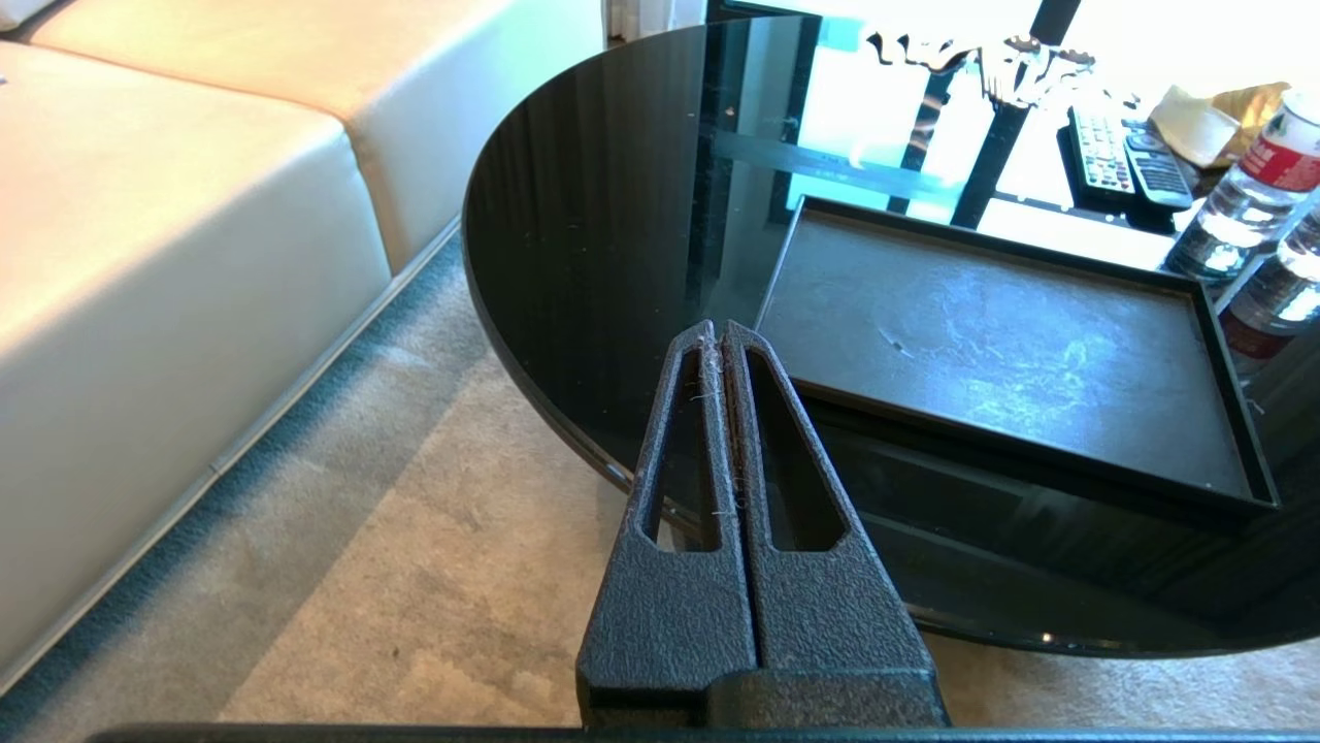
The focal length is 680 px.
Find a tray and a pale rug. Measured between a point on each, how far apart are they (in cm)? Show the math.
Tray: pixel (1037, 352), depth ≈ 52.8 cm
Pale rug: pixel (364, 591), depth ≈ 83.8 cm
Offset in the image plane ≈ 72.1 cm
Depth offset = 83.8 − 52.8 = 31.0 cm
Straight-line distance = √(offset in the image plane² + depth offset²) = √(72.1² + 31.0²) = 78.5 cm
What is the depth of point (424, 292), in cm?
120.1
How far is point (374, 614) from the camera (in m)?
0.821
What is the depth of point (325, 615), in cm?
81.7
